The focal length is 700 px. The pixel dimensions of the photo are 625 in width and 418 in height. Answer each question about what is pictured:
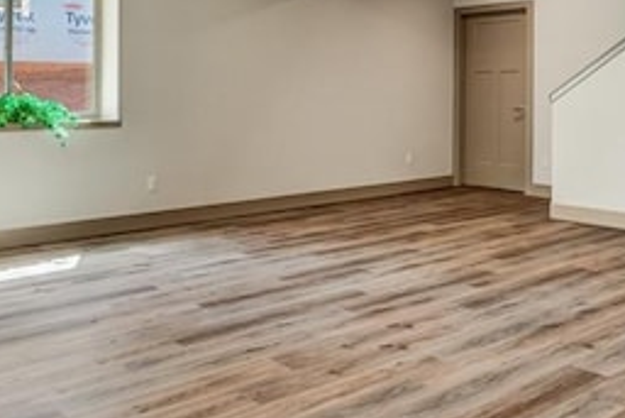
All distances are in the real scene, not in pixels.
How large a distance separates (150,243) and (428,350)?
3008mm

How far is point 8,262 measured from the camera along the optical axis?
5.16 m

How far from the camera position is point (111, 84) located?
19.7ft

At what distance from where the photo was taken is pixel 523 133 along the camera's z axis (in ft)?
26.6

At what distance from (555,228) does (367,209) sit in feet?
6.34

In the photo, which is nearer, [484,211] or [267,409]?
[267,409]

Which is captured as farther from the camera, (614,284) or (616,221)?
(616,221)

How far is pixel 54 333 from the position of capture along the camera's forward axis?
374 centimetres

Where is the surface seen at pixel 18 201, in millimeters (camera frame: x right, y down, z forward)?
(-2319, -91, 5592)

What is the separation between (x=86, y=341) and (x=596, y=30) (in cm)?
603

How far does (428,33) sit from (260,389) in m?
6.21

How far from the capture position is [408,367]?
3.26 m

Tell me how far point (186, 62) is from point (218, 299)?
2.85 m

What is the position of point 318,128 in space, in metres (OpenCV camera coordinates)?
(0.07, -0.90, 7.43)

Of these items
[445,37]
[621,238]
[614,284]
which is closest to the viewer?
[614,284]

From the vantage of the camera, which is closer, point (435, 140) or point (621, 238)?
point (621, 238)

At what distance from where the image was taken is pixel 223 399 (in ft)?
9.76

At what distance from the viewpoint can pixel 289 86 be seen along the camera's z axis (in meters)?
7.11

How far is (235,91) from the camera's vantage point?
670cm

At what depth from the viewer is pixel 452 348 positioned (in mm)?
3475

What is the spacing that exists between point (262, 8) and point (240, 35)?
0.39 meters

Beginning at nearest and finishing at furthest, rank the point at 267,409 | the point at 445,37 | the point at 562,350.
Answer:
the point at 267,409 → the point at 562,350 → the point at 445,37

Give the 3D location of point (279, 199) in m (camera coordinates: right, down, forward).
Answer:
(-0.33, -0.14, 7.21)
